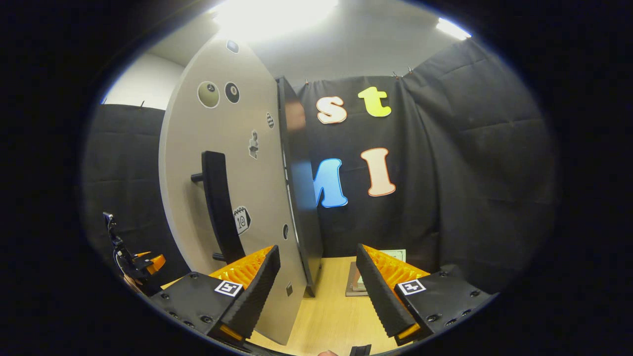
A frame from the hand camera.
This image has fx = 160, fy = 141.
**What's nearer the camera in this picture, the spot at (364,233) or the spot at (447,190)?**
the spot at (447,190)

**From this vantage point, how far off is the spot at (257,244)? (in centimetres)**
about 23.9 centimetres

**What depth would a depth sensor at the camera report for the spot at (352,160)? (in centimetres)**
about 81.2 centimetres

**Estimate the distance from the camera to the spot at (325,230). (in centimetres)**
about 80.9 centimetres

